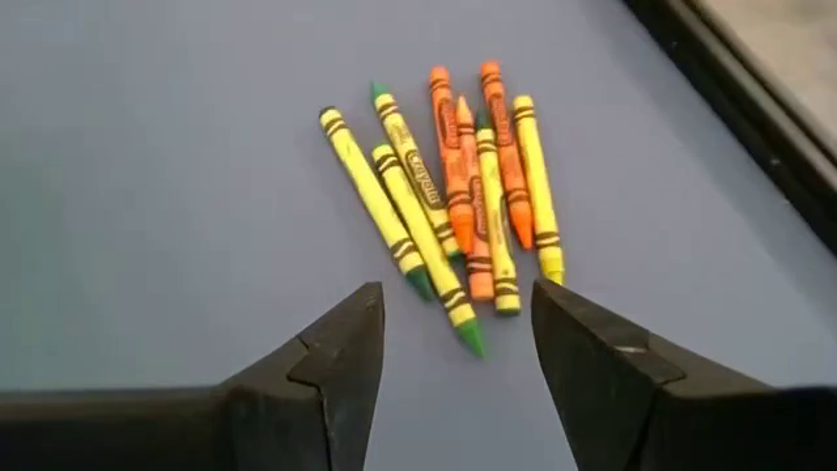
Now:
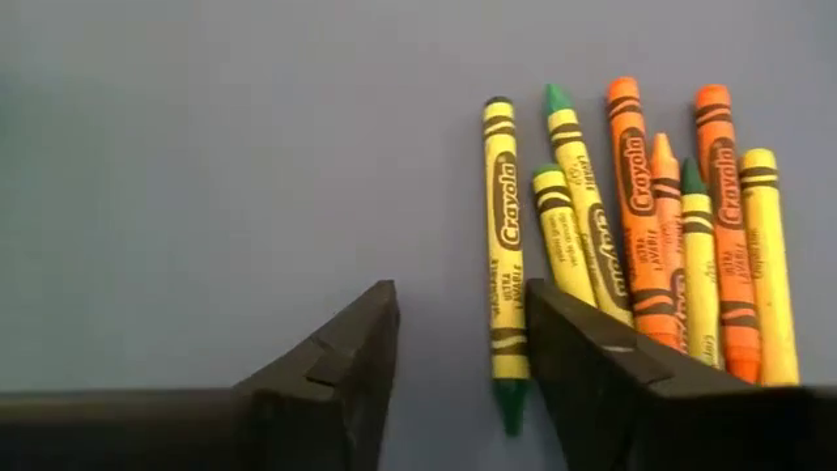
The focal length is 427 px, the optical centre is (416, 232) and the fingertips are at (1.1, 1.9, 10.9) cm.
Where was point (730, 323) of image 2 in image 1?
[511, 202]
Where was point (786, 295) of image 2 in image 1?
[546, 182]
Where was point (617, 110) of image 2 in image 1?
[434, 88]
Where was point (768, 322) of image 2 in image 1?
[536, 198]
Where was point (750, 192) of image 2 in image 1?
[519, 123]
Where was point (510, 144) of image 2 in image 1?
[347, 135]
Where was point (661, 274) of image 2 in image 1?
[463, 181]
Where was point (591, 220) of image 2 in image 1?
[408, 161]
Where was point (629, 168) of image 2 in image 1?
[445, 122]
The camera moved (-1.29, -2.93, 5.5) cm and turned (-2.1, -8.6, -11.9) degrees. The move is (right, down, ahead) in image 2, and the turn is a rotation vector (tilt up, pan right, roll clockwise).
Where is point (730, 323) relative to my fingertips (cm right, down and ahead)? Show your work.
Same point in image 1: (511, 202)
Lens distortion: small
Without the rotation = (511, 202) rotated by (2.1, 8.6, 11.9) degrees = (587, 213)
Parallax in x = 587 - 730 = -143 px
Pixels from centre = 587 - 416 = 171 px
Depth = (focal length * move right - pixels from centre * move ahead) / parallax = (427 * (-1.29) - 171 * 5.5) / (-143) = (-550.83 - 940.5) / (-143) = -1491.33 / (-143) = 10.4 cm
Right of the camera ≈ 7.8 cm
Down from the camera ≈ 2.2 cm
Offset = (right, down, depth) - fingertips = (7.8, 2.2, 10.4) - (1.1, 1.9, 10.9) = (6.7, 0.3, -0.5) cm
Between the fingers? no
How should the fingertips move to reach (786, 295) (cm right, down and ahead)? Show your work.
Same point in image 1: (546, 182)
Lens distortion: small
Without the rotation = (546, 182) rotated by (2.1, 8.6, 11.9) degrees = (630, 199)
Parallax in x = 630 - 786 = -156 px
Pixels from centre = 630 - 416 = 214 px
Depth = (focal length * move right - pixels from centre * move ahead) / parallax = (427 * (-1.29) - 214 * 5.5) / (-156) = (-550.83 - 1177) / (-156) = -1727.83 / (-156) = 11.1 cm
Right of the camera ≈ 9.8 cm
Down from the camera ≈ 1.6 cm
Offset = (right, down, depth) - fingertips = (9.8, 1.6, 11.1) - (1.1, 1.9, 10.9) = (8.7, -0.3, 0.2) cm
Between the fingers? no
